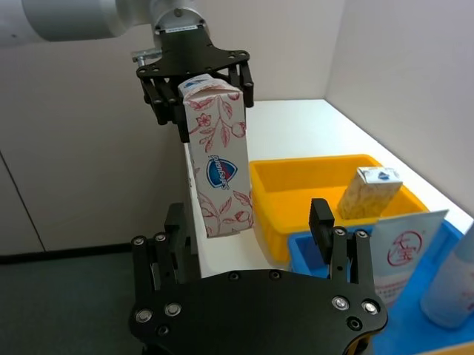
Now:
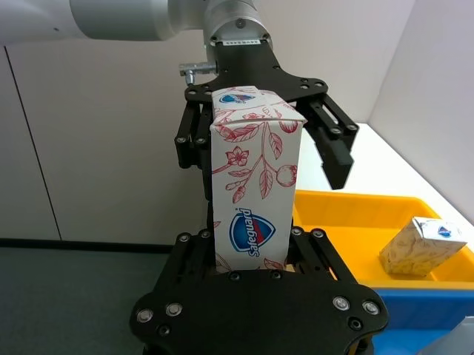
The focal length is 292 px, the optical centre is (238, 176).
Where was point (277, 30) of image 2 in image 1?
[228, 19]
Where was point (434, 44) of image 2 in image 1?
[370, 18]
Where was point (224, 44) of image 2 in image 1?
[167, 31]
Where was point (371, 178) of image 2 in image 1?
[329, 146]
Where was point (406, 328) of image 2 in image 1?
hidden
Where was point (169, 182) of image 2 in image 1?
[146, 178]
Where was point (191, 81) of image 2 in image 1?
[142, 65]
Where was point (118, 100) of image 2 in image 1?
[83, 103]
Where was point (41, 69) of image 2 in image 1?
out of view
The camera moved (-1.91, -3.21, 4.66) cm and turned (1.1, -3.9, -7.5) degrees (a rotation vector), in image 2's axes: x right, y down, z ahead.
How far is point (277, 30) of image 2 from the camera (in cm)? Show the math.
In image 1: (228, 19)
Lens distortion: small
Without the rotation = (228, 19) rotated by (-1.1, 3.9, 7.5) degrees = (268, 27)
Disparity in x = 268 − 277 = -9 px, too small to triangulate
Depth ≈ 76.4 cm
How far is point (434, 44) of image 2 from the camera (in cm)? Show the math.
In image 1: (370, 18)
Lens distortion: small
Without the rotation = (370, 18) rotated by (-1.1, 3.9, 7.5) degrees = (413, 40)
Disparity in x = 413 − 434 = -21 px
Pixels from centre = 413 − 238 = 175 px
Depth = (focal length × move right − pixels from centre × move ahead) ÷ disparity = (292 × (-1.91) − 175 × 4.66) ÷ (-21) = (-557.72 − 815.5) ÷ (-21) = -1373.22 ÷ (-21) = 65.4 cm
